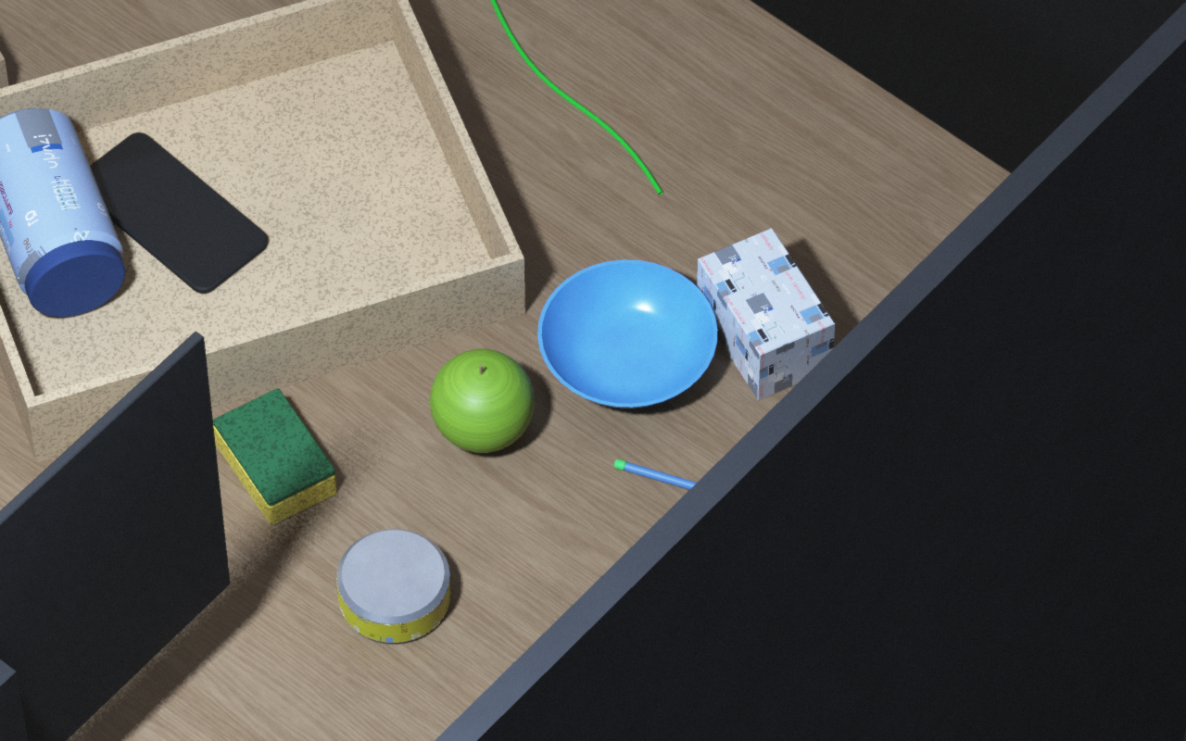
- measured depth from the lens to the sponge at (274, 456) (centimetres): 399
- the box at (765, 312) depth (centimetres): 403
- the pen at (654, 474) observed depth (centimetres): 401
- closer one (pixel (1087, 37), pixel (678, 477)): pixel (678, 477)
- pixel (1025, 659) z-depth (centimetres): 411
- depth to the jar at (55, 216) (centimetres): 405
